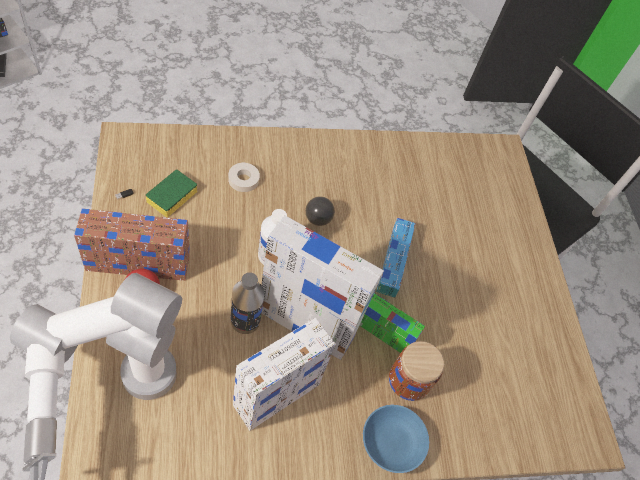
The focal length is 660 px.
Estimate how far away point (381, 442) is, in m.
1.250
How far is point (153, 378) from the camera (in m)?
1.205
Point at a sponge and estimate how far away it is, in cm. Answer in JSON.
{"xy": [171, 193], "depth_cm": 145.4}
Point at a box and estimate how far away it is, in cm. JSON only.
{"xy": [281, 373], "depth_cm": 108.4}
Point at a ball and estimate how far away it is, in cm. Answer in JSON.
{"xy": [320, 211], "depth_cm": 144.7}
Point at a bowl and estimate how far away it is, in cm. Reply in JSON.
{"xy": [396, 438], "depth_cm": 125.8}
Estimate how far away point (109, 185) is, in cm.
147.8
